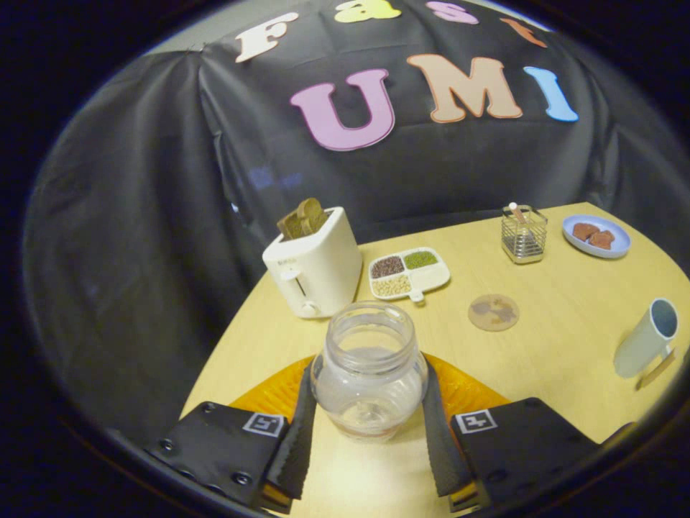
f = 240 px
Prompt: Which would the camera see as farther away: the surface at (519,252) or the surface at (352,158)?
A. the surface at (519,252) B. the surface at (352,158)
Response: B

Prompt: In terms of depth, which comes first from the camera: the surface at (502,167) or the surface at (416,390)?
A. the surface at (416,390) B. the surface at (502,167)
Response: A

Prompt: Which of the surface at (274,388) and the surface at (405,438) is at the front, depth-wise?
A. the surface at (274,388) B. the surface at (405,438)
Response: A

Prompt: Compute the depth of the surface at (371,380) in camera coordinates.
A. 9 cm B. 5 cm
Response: A

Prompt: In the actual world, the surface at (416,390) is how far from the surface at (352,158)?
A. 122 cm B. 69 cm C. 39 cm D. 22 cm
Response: B

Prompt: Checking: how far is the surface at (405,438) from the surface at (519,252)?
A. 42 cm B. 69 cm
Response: A

